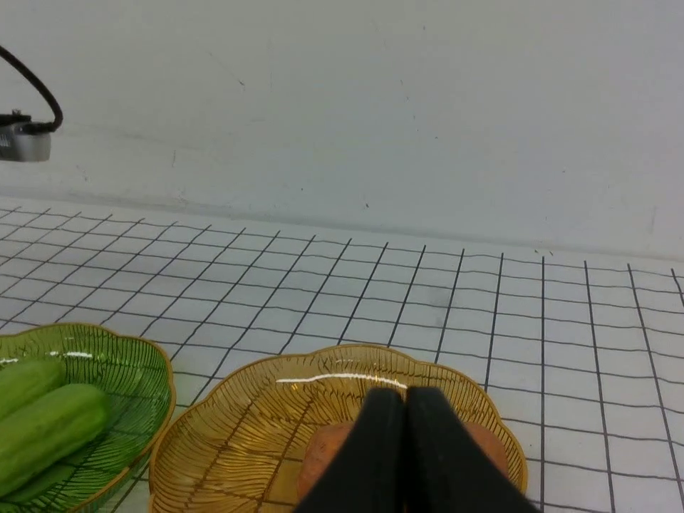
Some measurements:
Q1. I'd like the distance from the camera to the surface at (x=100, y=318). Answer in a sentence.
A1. The surface at (x=100, y=318) is at a depth of 670 millimeters.

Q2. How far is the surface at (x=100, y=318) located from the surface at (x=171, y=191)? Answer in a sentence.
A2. In the real scene, the surface at (x=100, y=318) and the surface at (x=171, y=191) are separated by 266 millimeters, point to point.

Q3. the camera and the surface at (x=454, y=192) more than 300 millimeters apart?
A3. Yes

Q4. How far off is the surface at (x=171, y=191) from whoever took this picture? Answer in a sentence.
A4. From the viewpoint of this photo, the surface at (x=171, y=191) is 889 millimeters away.

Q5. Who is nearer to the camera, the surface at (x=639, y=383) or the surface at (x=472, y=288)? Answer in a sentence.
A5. From the camera's viewpoint, the closer of the surface at (x=639, y=383) and the surface at (x=472, y=288) is the surface at (x=639, y=383).

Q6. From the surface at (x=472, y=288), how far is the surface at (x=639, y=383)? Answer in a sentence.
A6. Taking depth into account, the surface at (x=472, y=288) and the surface at (x=639, y=383) are 203 millimeters apart.

